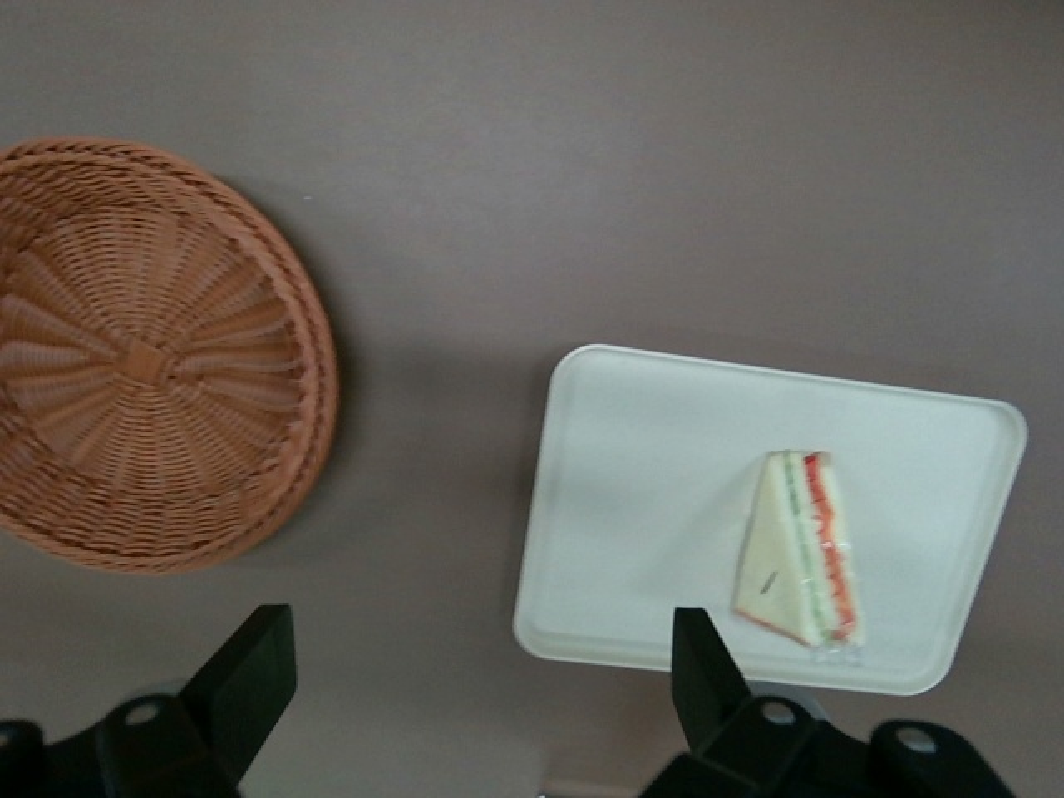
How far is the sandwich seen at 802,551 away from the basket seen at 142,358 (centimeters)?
The distance is about 49.7 cm.
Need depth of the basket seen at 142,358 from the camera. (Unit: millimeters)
Its depth is about 465 mm.
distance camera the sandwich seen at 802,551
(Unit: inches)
I'd estimate 18.2 in.
